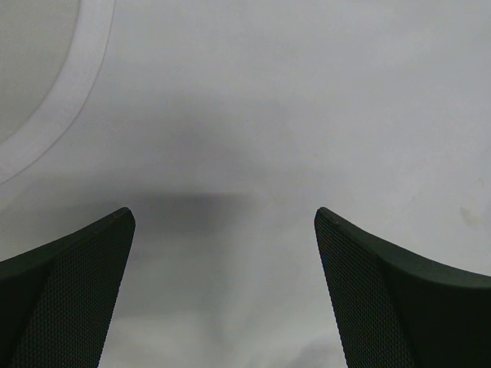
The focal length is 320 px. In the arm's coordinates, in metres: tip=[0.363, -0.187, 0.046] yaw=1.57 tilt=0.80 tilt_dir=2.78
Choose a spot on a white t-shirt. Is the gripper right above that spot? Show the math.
White t-shirt: pixel (254, 102)
Spot straight below the gripper: (205, 203)
Gap right in the image ≈ 0.029 m
Gap up in the image ≈ 0.055 m
Image right, in the arm's axes = (cos(yaw), sin(yaw)) = (cos(1.57), sin(1.57)) = (0.001, 1.000)
Image up, in the arm's axes = (-sin(yaw), cos(yaw)) = (-1.000, 0.001)
Move = gap right * image right + gap up * image up = 0.029 * (0.001, 1.000) + 0.055 * (-1.000, 0.001) = (-0.055, 0.029) m
New position = tip + move = (0.363, -0.187) + (-0.055, 0.029) = (0.308, -0.158) m
Distance to move = sqrt((-0.055)^2 + 0.029^2) = 0.062 m
Lined up (within 0.02 m)? 0.062 >= 0.02, so no
